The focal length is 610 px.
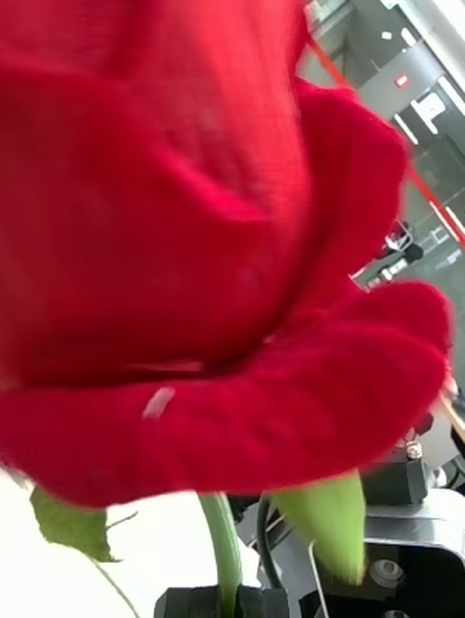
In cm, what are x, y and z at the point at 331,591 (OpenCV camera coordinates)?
(2.7, 7.7, 16.5)

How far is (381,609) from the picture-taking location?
162mm

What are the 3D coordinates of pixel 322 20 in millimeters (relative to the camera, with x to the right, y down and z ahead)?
(781, -2511, 5199)

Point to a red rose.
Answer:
(125, 228)

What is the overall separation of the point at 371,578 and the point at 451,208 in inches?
198.05

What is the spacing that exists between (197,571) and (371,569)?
646 millimetres

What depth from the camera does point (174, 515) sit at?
0.748 meters

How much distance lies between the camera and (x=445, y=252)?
15.746ft

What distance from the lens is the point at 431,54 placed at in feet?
15.908

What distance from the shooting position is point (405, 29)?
16.524ft

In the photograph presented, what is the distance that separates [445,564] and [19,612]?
0.527m

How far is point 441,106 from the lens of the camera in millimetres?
4819

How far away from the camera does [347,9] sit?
16.909 feet

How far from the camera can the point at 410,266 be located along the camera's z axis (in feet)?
15.981
